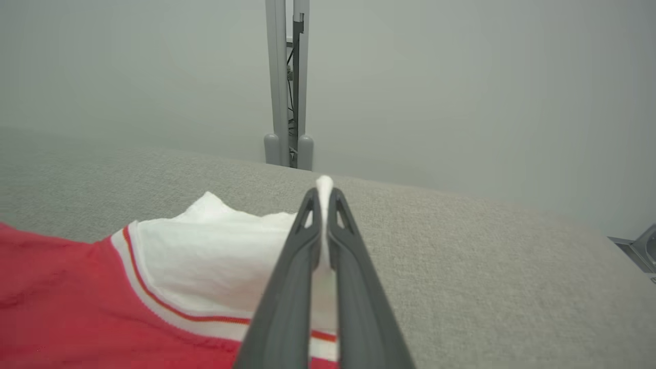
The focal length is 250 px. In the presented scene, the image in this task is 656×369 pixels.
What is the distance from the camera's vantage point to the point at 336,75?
1.686 feet

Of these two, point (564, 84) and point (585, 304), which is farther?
point (564, 84)

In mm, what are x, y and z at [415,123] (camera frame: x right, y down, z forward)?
(190, -172, 546)

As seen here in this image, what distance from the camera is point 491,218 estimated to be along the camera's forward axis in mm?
270

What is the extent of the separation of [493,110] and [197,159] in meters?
0.555

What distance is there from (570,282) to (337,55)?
1.630ft

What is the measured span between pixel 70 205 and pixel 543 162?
0.805 meters

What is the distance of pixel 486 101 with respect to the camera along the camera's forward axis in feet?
1.629

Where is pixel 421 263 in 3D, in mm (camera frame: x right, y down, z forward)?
(77, 51, 208)

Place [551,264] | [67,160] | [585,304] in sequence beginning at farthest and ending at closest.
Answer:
[67,160] > [551,264] > [585,304]

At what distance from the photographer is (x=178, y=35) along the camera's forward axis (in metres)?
0.500

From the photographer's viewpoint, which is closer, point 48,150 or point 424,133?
point 48,150

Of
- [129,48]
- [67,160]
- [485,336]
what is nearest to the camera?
[485,336]

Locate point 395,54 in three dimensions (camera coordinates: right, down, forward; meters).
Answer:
(0.129, -0.282, 0.474)

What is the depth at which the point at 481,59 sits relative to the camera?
1.493 ft

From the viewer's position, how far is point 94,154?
1.046 feet

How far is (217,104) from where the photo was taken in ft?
1.898

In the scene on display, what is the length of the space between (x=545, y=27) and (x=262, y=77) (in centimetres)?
52.8

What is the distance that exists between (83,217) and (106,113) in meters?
0.595

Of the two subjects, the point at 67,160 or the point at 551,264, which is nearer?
the point at 551,264

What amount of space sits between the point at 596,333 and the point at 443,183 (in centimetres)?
48.5

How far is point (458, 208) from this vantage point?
0.280 meters

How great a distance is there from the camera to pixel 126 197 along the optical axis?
245 millimetres
